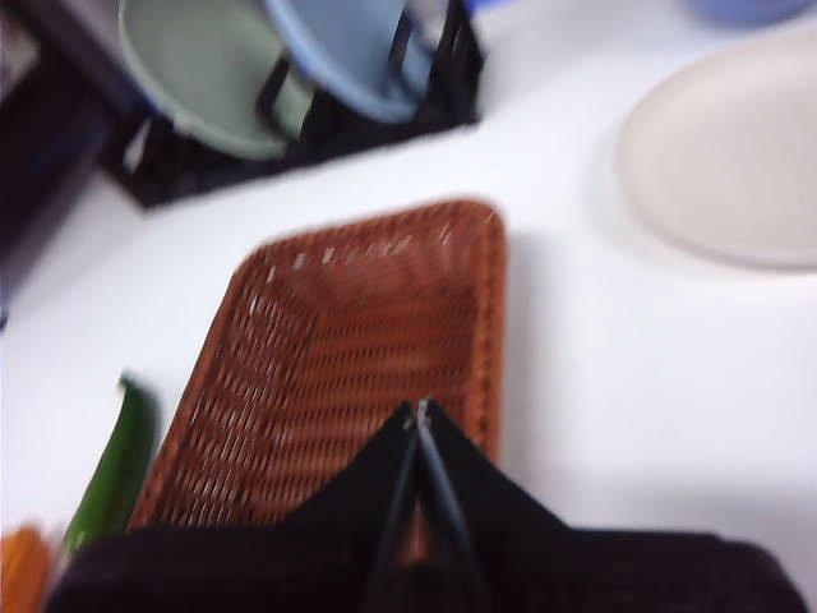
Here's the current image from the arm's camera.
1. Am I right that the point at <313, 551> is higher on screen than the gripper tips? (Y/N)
N
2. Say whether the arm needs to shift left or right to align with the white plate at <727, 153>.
right
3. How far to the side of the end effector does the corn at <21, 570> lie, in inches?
left 9.5
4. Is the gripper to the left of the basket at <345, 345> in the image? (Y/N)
N
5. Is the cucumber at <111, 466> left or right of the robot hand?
left
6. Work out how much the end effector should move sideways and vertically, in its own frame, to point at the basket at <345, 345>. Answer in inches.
left 1.9 and down 3.7
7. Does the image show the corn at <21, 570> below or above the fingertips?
below
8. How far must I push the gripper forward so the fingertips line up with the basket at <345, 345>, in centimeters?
23.6
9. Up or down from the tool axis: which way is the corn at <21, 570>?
down
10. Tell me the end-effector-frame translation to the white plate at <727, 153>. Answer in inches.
right 7.8, up 1.1 and forward 10.4
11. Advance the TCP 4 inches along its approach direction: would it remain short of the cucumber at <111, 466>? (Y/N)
Y
